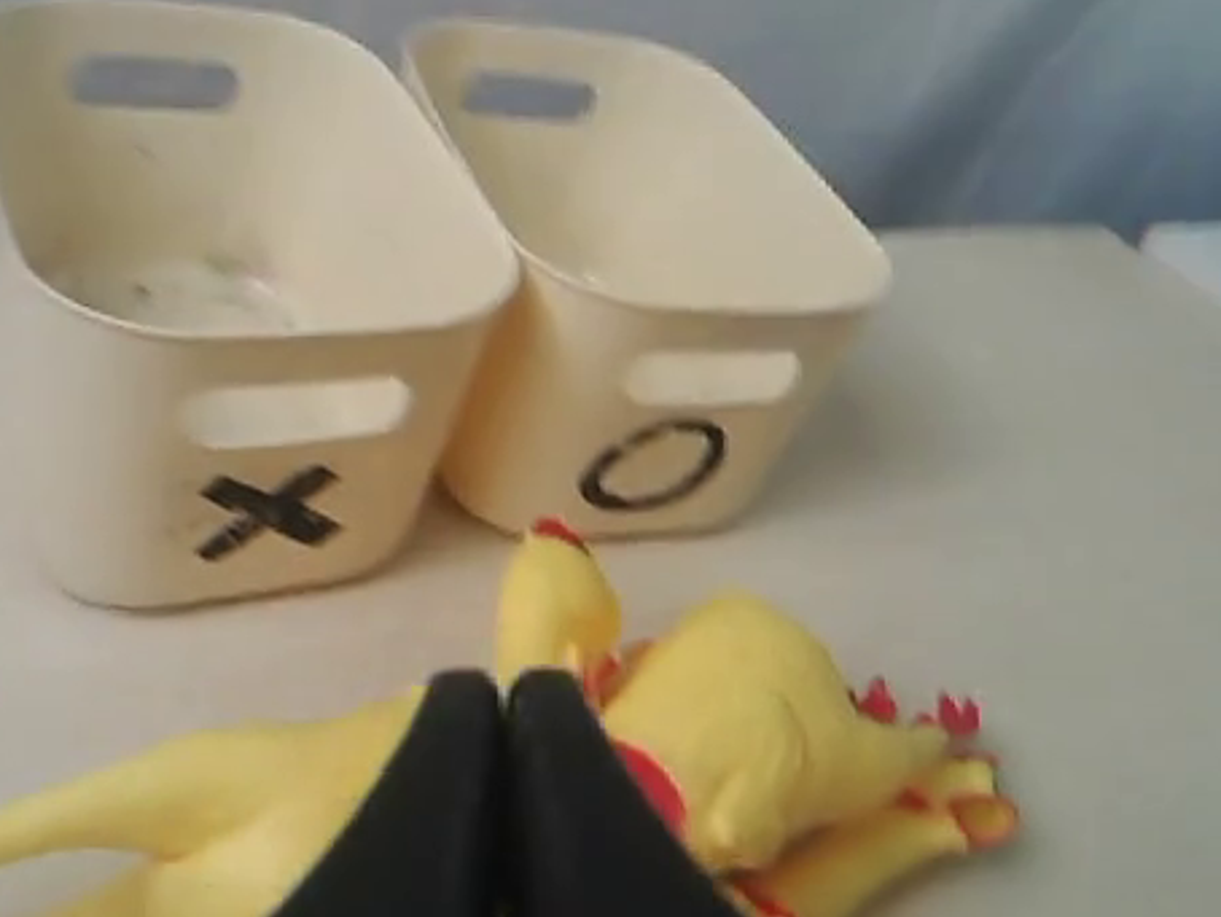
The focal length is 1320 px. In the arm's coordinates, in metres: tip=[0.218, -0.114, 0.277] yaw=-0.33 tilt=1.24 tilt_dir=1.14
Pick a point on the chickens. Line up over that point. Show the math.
Chickens: at (781, 716)
Where the gripper would land: below the picture
Offset right in the picture ≈ 0.138 m
Offset up in the picture ≈ 0.168 m
Picture right, in the arm's axes = (cos(yaw), sin(yaw)) = (cos(-0.33), sin(-0.33)) = (0.946, -0.324)
Picture up, in the arm's axes = (-sin(yaw), cos(yaw)) = (0.324, 0.946)
Move = offset right * picture right + offset up * picture up = 0.138 * (0.946, -0.324) + 0.168 * (0.324, 0.946) = (0.185, 0.114) m
Goal = tip + move = (0.218, -0.114) + (0.185, 0.114) = (0.403, 0.000) m
Length of the move = sqrt(0.185^2 + 0.114^2) = 0.217 m
Lined up already (within 0.02 m)? 0.217 >= 0.02, so no
